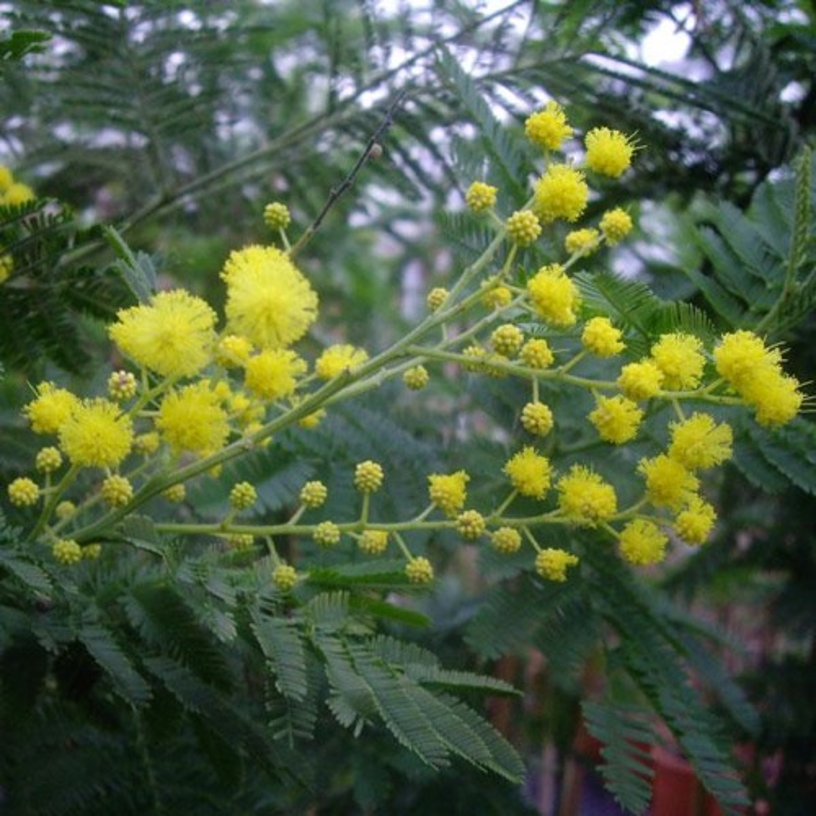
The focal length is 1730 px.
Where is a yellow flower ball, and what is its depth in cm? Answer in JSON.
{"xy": [268, 297], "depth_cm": 15.0}
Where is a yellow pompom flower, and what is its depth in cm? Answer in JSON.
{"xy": [167, 333], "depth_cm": 15.3}
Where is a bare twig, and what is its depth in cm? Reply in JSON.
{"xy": [350, 177], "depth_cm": 16.7}
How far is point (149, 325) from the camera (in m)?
0.153
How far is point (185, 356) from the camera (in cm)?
15.5
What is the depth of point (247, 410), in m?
0.167
